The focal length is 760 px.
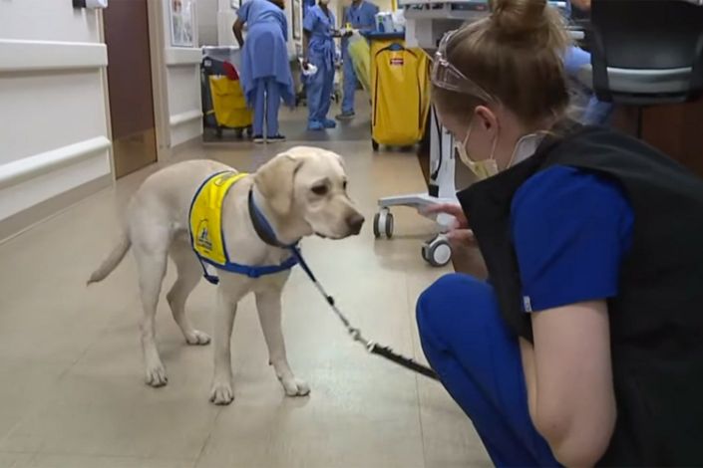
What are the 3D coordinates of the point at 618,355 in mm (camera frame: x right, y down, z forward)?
(298, 136, 843)

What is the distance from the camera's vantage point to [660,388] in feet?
2.72

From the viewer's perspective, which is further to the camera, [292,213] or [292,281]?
[292,281]

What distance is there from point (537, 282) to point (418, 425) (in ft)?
2.88

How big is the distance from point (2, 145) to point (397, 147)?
3365 millimetres

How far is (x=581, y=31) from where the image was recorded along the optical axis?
7.46 ft

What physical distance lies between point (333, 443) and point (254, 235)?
459mm

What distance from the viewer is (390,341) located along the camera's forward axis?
2051mm

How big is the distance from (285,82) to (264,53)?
0.30 metres

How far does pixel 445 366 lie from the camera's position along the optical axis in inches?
43.9

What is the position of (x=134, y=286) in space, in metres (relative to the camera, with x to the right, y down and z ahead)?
(-0.72, 0.17, 2.50)

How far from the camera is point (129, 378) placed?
1833 millimetres

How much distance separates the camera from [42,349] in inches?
78.1

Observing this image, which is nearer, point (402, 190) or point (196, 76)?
point (402, 190)

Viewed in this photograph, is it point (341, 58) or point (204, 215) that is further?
point (341, 58)

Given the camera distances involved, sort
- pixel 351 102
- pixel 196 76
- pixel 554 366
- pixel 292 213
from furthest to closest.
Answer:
1. pixel 351 102
2. pixel 196 76
3. pixel 292 213
4. pixel 554 366

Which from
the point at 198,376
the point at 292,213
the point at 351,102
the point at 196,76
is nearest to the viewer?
the point at 292,213

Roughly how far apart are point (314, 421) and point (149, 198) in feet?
2.21

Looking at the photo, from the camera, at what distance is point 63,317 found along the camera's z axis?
221 centimetres

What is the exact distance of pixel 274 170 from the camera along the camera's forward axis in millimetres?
1550

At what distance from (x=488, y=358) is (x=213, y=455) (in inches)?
28.0

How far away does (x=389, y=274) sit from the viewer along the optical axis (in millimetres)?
2635

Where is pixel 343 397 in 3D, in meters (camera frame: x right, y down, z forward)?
(-0.02, 0.38, 1.74)
